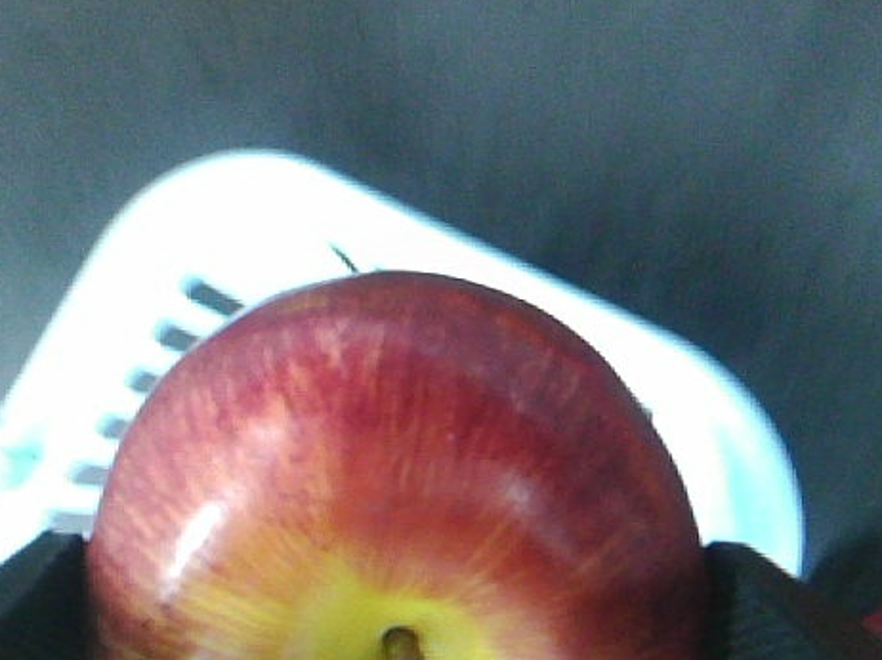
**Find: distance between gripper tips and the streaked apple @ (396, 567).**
0.023 m.

